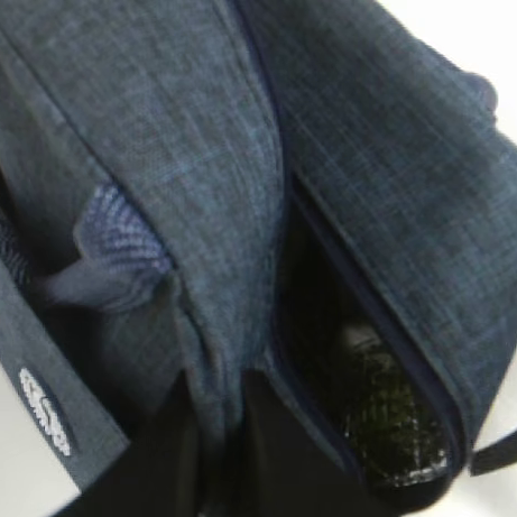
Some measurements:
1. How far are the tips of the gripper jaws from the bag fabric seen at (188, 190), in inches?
About 2.0 inches
